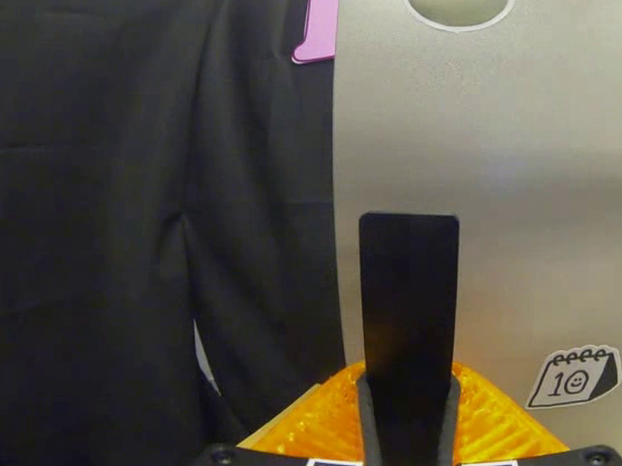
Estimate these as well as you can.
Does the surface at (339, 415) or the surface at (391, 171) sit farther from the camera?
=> That would be the surface at (391, 171).
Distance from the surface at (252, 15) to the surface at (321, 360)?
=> roughly 46.0 inches
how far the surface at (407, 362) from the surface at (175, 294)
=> Roughly 39.3 inches in a straight line.
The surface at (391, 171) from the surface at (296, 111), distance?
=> It's about 31.0 inches.
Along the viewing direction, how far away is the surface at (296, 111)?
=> About 33.9 inches.
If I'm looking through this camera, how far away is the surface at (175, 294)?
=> It's 38.9 inches away.
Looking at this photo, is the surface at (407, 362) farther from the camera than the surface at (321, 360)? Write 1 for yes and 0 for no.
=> 0
